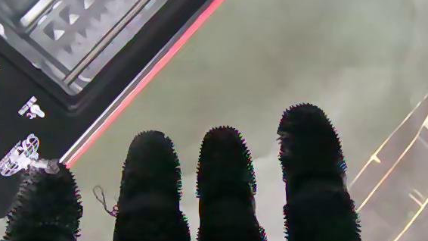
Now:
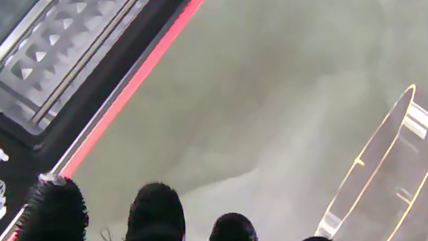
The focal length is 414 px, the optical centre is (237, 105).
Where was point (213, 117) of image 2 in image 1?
[234, 99]
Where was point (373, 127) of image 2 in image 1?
[393, 126]
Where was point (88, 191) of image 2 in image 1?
[104, 158]
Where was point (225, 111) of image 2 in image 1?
[246, 94]
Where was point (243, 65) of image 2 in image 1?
[268, 49]
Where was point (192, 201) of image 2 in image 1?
hidden
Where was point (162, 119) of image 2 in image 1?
[183, 95]
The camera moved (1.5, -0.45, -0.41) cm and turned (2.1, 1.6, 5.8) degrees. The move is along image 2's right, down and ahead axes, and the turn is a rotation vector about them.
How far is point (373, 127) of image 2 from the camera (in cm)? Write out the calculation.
Match in image 1: (393, 126)
Lens distortion: small
Without the rotation = (393, 126) rotated by (-2.1, -1.6, -5.8) degrees = (382, 126)
Parallax in x = 382 - 373 = 9 px, too small to triangulate
Depth ≈ 75.5 cm
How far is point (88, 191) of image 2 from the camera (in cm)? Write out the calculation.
Match in image 1: (104, 158)
Lens distortion: small
Without the rotation = (104, 158) rotated by (-2.1, -1.6, -5.8) degrees = (97, 188)
Parallax in x = 97 - 88 = 9 px, too small to triangulate
Depth ≈ 59.1 cm
